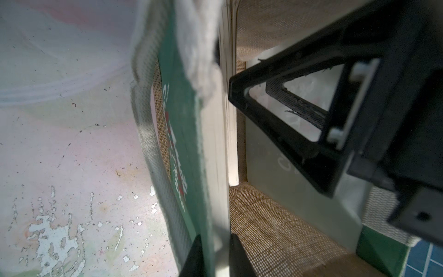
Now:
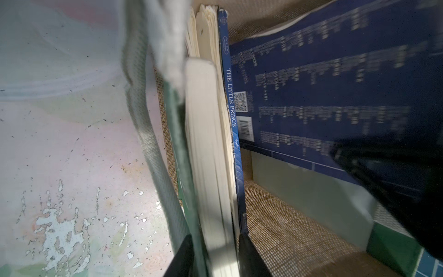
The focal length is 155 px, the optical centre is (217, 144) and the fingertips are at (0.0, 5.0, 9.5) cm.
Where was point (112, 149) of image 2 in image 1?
[106, 154]
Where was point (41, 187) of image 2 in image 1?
[33, 194]
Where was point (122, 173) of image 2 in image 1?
[116, 178]
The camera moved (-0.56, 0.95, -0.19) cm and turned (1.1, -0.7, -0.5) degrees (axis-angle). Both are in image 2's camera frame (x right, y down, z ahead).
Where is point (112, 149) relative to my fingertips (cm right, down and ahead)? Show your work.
Match in image 1: (106, 154)
Lens distortion: small
Without the rotation = (106, 154) rotated by (-1.1, 0.7, 0.5) degrees = (109, 156)
Shift in y = 156 - 149 = 7 px, too small to triangulate
Depth ≈ 23.9 cm
Right of the camera = (x - centre x) · depth / focal length = (112 - 217) · 23.9 / 155 = -16.2 cm
Down from the camera = (y - centre y) · depth / focal length = (149 - 144) · 23.9 / 155 = 0.8 cm
From the fingertips = (right, down, depth) - fingertips = (-16.2, 0.8, 23.9) - (0.0, 5.0, 9.5) = (-16.2, -4.2, 14.4) cm
Between the fingers? no
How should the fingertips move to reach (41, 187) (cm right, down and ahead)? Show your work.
Match in image 1: (33, 194)
Lens distortion: small
Without the rotation = (33, 194) rotated by (-1.1, 0.7, 0.5) degrees = (36, 195)
Shift in y = 195 - 187 = 8 px, too small to triangulate
Depth ≈ 21.3 cm
Right of the camera ≈ -24.3 cm
Down from the camera ≈ 5.5 cm
From the fingertips = (right, down, depth) - fingertips = (-24.3, 5.5, 21.3) - (0.0, 5.0, 9.5) = (-24.3, 0.5, 11.8) cm
Between the fingers? no
